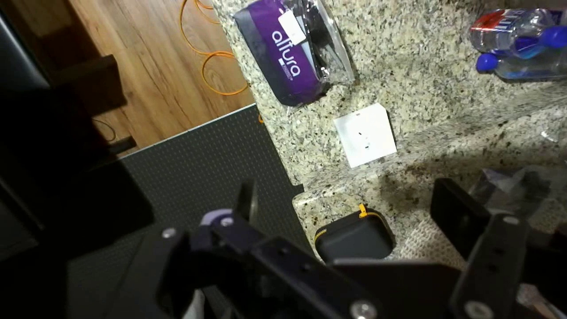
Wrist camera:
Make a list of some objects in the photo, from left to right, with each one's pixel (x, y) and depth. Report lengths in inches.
- black floor mat: [184, 177], 65.6 in
- white paper square: [288, 21], 20.9 in
- purple altura package: [298, 48], 21.8 in
- black zippered case: [364, 233], 23.6 in
- white paper square: [366, 135], 27.0 in
- clear plastic water bottle: [521, 33], 20.4 in
- clear plastic bag: [537, 194], 24.6 in
- clear plastic water bottle: [550, 64], 22.7 in

